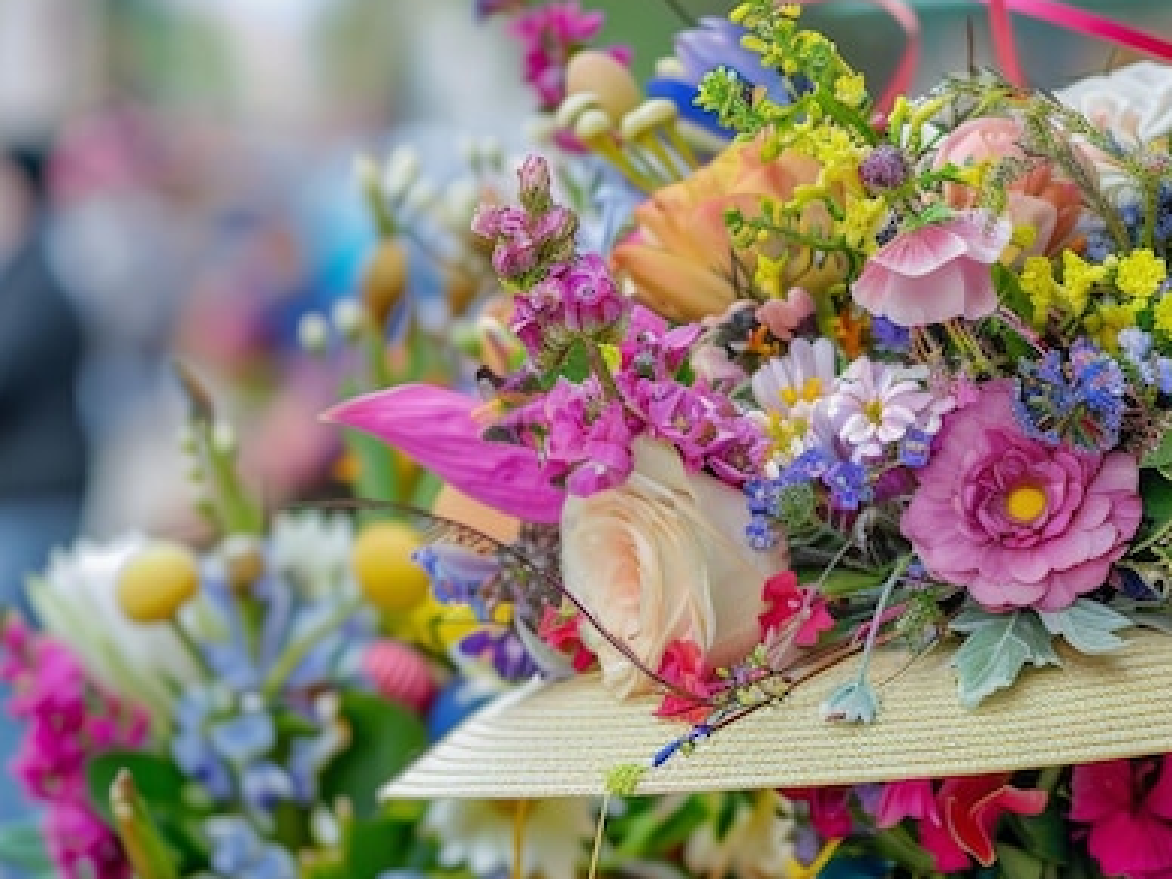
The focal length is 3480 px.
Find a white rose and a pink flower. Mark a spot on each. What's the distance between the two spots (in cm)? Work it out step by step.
White rose: at (666, 563), depth ~ 95.0 cm
Pink flower: at (1019, 511), depth ~ 93.7 cm
Offset in the image plane ~ 9.7 cm
Depth offset = 95.0 - 93.7 = 1.3 cm
Straight-line distance = sqrt(offset in the image plane**2 + depth offset**2) = sqrt(9.7**2 + 1.3**2) = 9.8 cm
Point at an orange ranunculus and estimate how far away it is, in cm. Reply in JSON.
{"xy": [702, 234], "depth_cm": 99.3}
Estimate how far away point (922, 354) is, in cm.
95.3
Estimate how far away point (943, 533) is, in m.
0.939
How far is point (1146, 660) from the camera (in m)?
0.935
